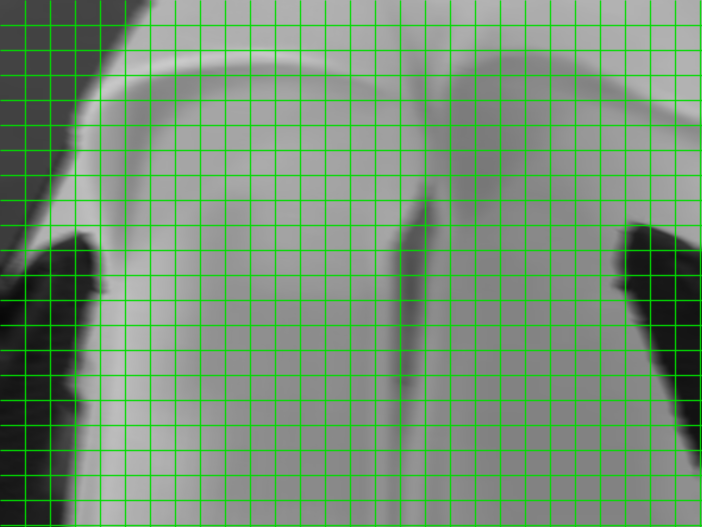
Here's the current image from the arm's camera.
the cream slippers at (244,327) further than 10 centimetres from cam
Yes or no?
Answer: Yes
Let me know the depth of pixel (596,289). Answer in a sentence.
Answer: Its depth is about 21.7 centimetres.
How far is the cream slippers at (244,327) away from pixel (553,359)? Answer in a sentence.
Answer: My estimate is 8.9 centimetres.
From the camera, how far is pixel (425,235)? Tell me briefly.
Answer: Estimated at 22.6 centimetres.
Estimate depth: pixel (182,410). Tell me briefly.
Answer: About 18.7 centimetres.
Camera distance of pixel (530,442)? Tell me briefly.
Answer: Roughly 18.9 centimetres.
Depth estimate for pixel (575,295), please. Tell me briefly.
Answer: About 21.6 centimetres from the camera.
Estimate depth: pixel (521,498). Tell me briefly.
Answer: Close to 17.9 centimetres.
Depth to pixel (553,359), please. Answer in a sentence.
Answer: I'd estimate 20.4 centimetres.
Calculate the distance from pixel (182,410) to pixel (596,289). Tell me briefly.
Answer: Straight line: 12.8 centimetres.
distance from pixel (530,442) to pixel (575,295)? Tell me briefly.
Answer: Approximately 5.1 centimetres.
